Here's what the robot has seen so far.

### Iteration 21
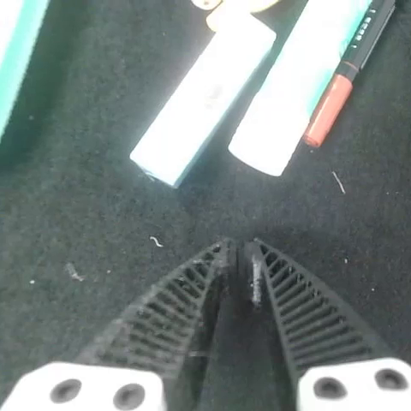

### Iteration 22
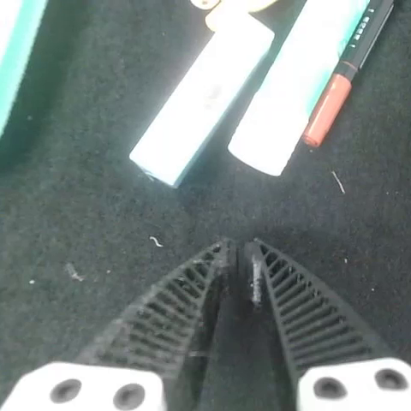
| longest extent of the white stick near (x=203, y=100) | 0.06 m |
